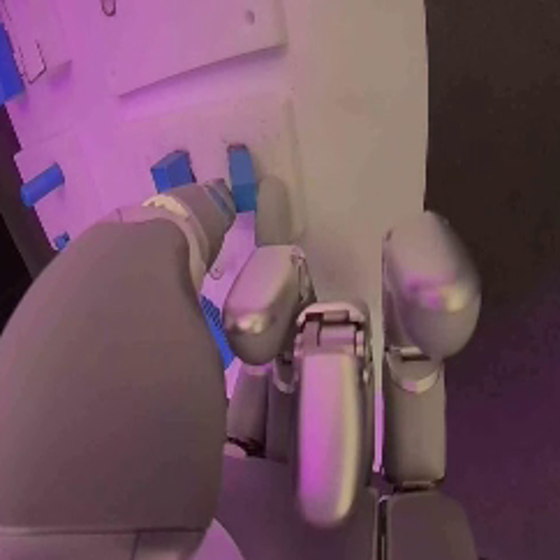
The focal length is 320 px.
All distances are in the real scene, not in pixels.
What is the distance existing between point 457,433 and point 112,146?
0.269 meters

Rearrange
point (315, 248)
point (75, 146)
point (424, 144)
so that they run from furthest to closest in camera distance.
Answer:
1. point (75, 146)
2. point (315, 248)
3. point (424, 144)

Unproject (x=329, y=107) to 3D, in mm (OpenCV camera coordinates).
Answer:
(20, -51, 113)

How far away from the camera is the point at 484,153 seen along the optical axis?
0.320ft

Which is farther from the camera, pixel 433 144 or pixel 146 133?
pixel 146 133

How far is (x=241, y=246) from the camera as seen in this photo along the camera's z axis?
6.92 inches

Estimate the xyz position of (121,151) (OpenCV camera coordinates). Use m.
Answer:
(-0.098, -0.066, 0.176)

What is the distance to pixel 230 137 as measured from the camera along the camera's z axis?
0.133 meters

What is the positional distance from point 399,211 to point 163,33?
0.116 metres

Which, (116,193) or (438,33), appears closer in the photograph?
(438,33)

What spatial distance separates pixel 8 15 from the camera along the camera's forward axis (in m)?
0.143

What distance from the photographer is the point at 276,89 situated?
11.8 cm

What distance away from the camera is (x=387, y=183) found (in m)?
0.119

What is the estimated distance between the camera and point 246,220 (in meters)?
0.159

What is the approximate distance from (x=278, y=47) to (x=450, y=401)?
0.551 feet

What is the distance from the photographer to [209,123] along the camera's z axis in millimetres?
134

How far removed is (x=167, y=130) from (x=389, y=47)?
0.358ft

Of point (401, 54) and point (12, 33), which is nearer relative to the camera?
point (401, 54)

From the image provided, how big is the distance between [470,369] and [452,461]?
0.260 feet

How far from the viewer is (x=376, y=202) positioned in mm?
125

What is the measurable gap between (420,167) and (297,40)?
0.058 meters

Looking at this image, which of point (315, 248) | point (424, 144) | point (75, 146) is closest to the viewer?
point (424, 144)

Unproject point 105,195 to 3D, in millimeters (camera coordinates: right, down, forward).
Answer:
(-136, -54, 221)
